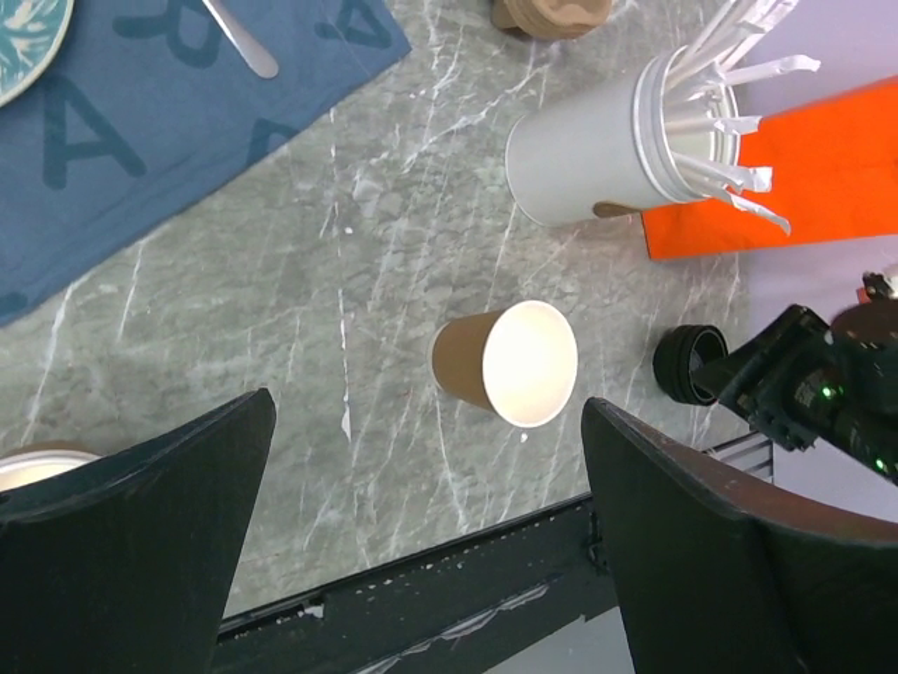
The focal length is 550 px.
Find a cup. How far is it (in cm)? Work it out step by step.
Location: (507, 361)
Edges: (440, 387), (576, 352)
Size in the image = √((576 − 440)² + (387 − 352)²) = 140 px
Real size ≈ 10.6 cm
Distance from the camera = focal length × real size / size in the image = 550 × 10.6 / 140 = 41.6 cm
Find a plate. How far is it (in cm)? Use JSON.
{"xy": [32, 24], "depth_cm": 27.1}
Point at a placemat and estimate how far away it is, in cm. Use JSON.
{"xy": [148, 113], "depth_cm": 31.8}
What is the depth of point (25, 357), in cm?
29.2
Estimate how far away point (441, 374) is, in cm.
42.4
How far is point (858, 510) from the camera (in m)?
0.710
